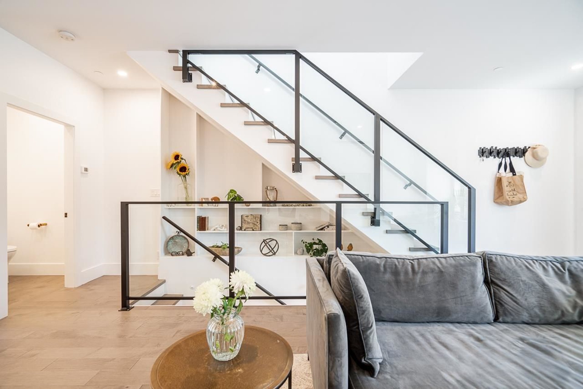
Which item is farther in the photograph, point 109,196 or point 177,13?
point 109,196

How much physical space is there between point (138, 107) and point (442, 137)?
4782 millimetres

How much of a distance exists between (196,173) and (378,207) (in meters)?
2.75

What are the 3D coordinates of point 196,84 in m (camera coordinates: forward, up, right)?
(3.04, 1.31, -1.14)

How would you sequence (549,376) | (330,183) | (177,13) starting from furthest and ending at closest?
(330,183) → (177,13) → (549,376)

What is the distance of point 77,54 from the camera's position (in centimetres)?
304

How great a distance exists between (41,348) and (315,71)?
374cm

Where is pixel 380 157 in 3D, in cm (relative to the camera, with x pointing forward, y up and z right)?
(313, 45, 109)

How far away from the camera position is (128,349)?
1979 millimetres

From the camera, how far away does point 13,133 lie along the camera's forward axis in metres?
3.77

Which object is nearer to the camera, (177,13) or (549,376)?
(549,376)

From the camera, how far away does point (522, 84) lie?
3.68 metres

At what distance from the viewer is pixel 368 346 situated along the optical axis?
1.15 meters

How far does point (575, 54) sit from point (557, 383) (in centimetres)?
373

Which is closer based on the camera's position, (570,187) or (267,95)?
(267,95)

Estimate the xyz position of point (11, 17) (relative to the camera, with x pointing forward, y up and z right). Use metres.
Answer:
(2.39, 1.66, -2.63)

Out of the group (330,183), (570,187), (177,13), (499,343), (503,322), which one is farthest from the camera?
(570,187)

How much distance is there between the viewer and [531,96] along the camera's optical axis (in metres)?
3.87

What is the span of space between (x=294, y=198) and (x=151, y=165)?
2365 mm

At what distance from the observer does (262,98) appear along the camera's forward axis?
3137 millimetres

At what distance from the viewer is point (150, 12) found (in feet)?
7.50

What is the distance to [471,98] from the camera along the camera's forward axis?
3898 mm

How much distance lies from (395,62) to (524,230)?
10.4 feet
